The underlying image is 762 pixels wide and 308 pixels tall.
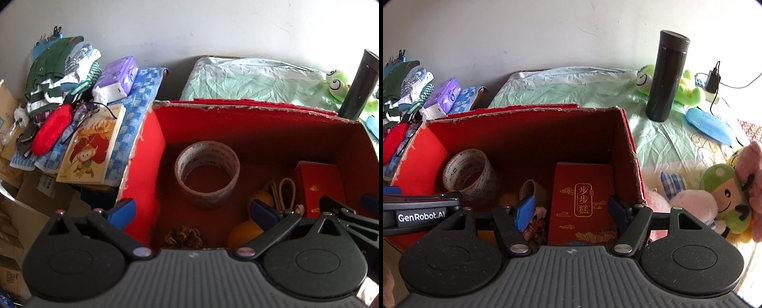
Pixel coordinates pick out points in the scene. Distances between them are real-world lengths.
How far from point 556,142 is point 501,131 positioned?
0.077 meters

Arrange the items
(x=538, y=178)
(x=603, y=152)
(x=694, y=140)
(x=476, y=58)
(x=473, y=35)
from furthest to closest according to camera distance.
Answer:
(x=476, y=58) > (x=473, y=35) > (x=694, y=140) > (x=538, y=178) > (x=603, y=152)

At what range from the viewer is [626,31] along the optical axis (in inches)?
17.03

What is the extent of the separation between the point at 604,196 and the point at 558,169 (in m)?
0.075

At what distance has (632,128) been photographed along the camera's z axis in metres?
0.359

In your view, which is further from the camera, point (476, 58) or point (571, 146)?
point (476, 58)

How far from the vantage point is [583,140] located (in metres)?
0.234

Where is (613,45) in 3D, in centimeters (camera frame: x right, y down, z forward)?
(12.9, -34.7, 47.6)

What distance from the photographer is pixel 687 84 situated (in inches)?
14.67

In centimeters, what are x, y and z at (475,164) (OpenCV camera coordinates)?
(-17.4, 1.8, 28.1)

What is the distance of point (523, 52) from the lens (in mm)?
512

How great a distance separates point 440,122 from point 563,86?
343mm

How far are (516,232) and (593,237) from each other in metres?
0.143

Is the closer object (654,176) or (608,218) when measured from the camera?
(608,218)

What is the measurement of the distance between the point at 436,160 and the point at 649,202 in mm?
324

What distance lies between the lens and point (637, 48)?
0.471 metres

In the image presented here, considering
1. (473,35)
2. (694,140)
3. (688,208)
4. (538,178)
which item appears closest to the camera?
(688,208)

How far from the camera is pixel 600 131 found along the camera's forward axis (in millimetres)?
221

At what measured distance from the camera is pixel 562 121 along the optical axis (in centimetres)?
21.0

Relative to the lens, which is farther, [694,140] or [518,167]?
[694,140]

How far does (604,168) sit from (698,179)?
19.9cm

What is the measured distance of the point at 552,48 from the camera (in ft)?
1.640

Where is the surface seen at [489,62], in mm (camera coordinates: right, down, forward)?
(-310, -341, 539)
